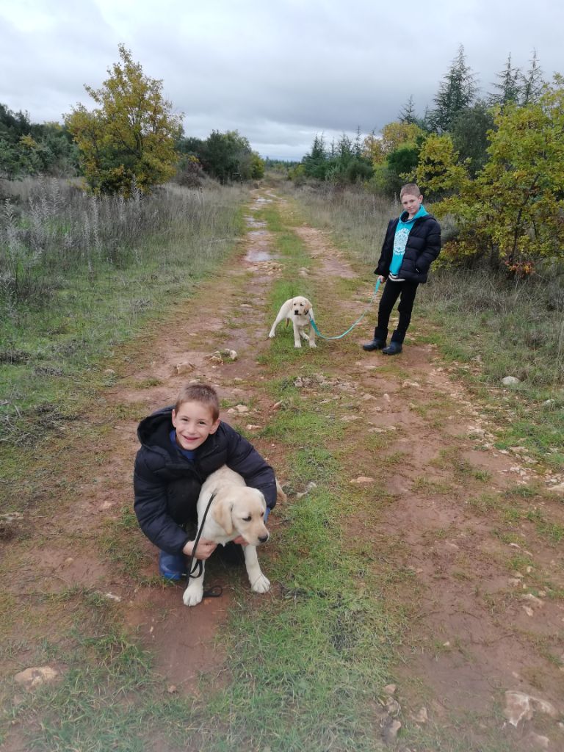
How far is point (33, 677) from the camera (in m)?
2.01
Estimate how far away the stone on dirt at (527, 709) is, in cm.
191.8
